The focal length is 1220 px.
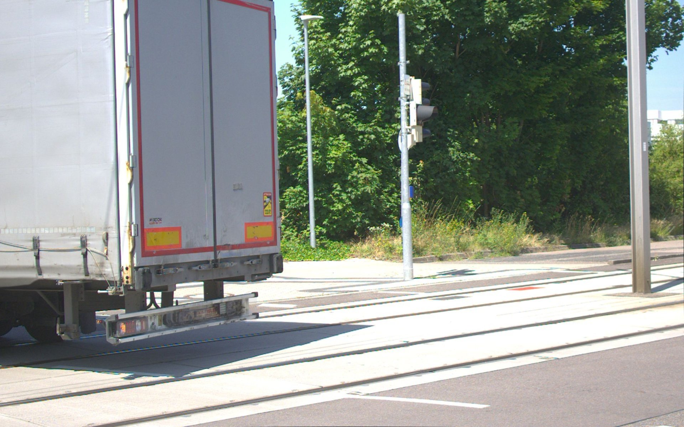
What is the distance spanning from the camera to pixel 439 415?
28.7ft

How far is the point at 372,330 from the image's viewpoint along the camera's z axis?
14.3 meters

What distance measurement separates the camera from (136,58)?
10575 millimetres

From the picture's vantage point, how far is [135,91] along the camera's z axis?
10567mm

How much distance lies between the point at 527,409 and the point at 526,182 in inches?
938

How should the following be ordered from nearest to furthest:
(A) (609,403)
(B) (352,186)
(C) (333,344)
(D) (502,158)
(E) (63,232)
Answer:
1. (A) (609,403)
2. (E) (63,232)
3. (C) (333,344)
4. (B) (352,186)
5. (D) (502,158)

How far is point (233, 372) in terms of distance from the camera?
11297 mm

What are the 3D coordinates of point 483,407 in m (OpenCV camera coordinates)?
(1.06, 1.46, 9.04)

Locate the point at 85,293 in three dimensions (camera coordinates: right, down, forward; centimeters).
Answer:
(-276, 91, 1323)

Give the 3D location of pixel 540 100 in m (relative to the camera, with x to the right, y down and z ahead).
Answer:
(5.19, -2.81, 31.62)

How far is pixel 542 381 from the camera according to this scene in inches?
402

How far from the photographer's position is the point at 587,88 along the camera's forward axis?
32486 millimetres

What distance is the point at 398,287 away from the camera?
1947cm

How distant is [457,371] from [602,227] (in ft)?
78.1

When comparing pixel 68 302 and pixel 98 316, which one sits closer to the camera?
pixel 98 316

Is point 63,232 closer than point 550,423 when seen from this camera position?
No

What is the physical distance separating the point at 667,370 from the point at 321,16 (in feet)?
58.3

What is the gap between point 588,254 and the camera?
27.8 meters

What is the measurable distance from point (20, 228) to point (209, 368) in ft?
7.20

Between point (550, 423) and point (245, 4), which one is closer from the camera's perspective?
point (550, 423)

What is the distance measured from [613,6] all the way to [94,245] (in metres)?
22.1

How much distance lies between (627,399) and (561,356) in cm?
264

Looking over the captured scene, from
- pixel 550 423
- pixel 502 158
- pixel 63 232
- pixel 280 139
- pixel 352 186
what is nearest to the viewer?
pixel 550 423
